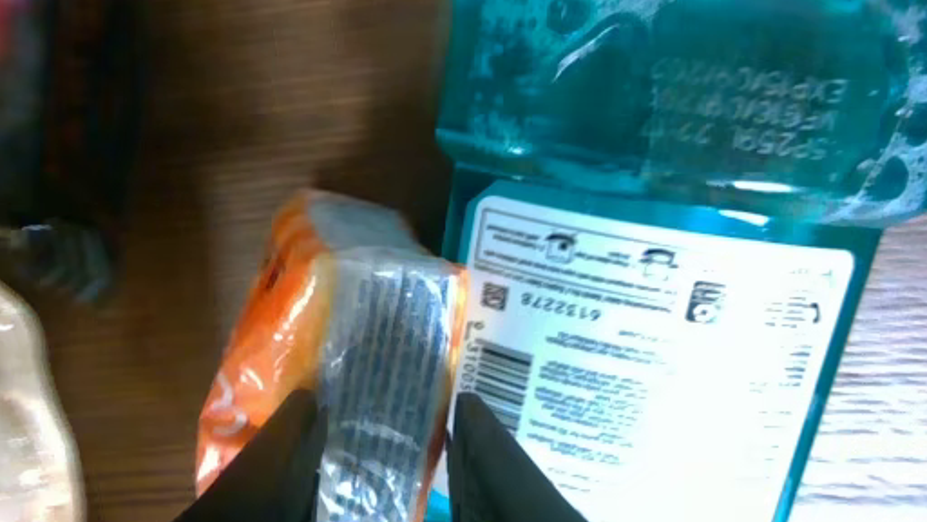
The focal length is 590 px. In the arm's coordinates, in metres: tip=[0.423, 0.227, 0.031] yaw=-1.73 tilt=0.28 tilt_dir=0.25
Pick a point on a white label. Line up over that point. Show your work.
White label: at (650, 332)
Where the gripper would land: (381, 422)
Offset right in the image ≈ 0.043 m
Offset up in the image ≈ 0.015 m
Image right, in the arm's axes = (cos(yaw), sin(yaw)) = (cos(-1.73), sin(-1.73)) = (-0.159, -0.987)
Image up, in the arm's axes = (-sin(yaw), cos(yaw)) = (0.987, -0.159)
Move = offset right × image right + offset up × image up = 0.043 × (-0.159, -0.987) + 0.015 × (0.987, -0.159) = (0.008, -0.045) m
Goal = tip + move = (0.423, 0.227) + (0.008, -0.045) = (0.431, 0.182) m
Length of the move = √(0.008² + (-0.045)²) = 0.046 m
Lined up to begin with (within 0.02 m)? 0.046 ≥ 0.02, so no
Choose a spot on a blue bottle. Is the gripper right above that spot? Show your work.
Blue bottle: at (699, 129)
Where the gripper would land: (381, 422)
Offset right in the image ≈ 0.047 m
Offset up in the image ≈ 0.047 m
Image right, in the arm's axes = (cos(yaw), sin(yaw)) = (cos(-1.73), sin(-1.73)) = (-0.159, -0.987)
Image up, in the arm's axes = (-sin(yaw), cos(yaw)) = (0.987, -0.159)
Move = offset right × image right + offset up × image up = 0.047 × (-0.159, -0.987) + 0.047 × (0.987, -0.159) = (0.039, -0.054) m
Goal = tip + move = (0.423, 0.227) + (0.039, -0.054) = (0.462, 0.173) m
Length of the move = √(0.039² + (-0.054)²) = 0.067 m
Lined up (within 0.02 m)? 0.067 ≥ 0.02, so no
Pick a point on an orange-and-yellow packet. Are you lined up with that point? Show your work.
Orange-and-yellow packet: at (348, 327)
Where the gripper would land: (381, 422)
Offset right in the image ≈ -0.004 m
Offset up in the image ≈ 0.018 m
Image right, in the arm's axes = (cos(yaw), sin(yaw)) = (cos(-1.73), sin(-1.73)) = (-0.159, -0.987)
Image up, in the arm's axes = (-sin(yaw), cos(yaw)) = (0.987, -0.159)
Move = offset right × image right + offset up × image up = -0.004 × (-0.159, -0.987) + 0.018 × (0.987, -0.159) = (0.018, 0.001) m
Goal = tip + move = (0.423, 0.227) + (0.018, 0.001) = (0.441, 0.228) m
Length of the move = √(0.018² + 0.001²) = 0.018 m
Lined up (within 0.02 m)? 0.018 < 0.02, so yes
